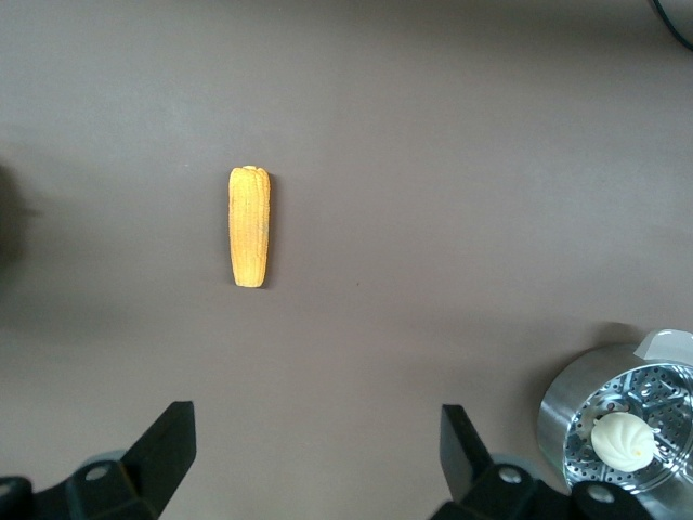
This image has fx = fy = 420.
How much is the width of the white bun? Answer in cm.
8.1 cm
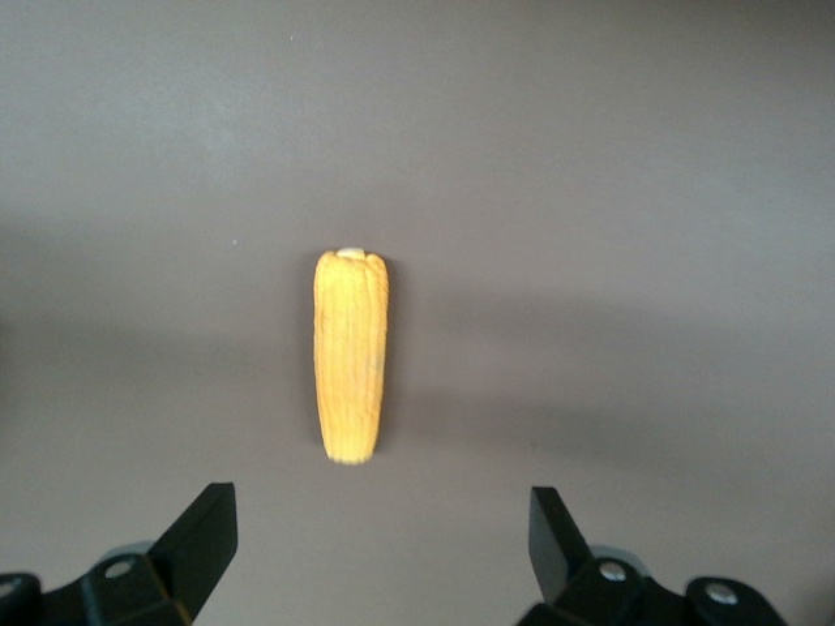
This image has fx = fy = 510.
How much is the width of the cob? Answer in cm.
5.0 cm
